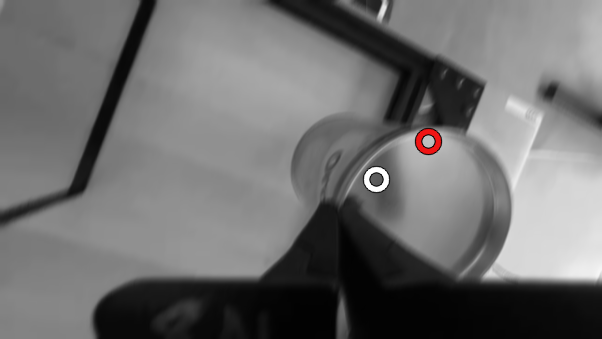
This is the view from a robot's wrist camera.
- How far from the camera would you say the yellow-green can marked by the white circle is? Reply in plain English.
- 4.7 in or so.
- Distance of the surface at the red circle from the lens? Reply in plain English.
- The depth is 4.8 in.
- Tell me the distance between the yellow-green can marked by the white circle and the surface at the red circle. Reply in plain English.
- They're about 1.0 in apart.
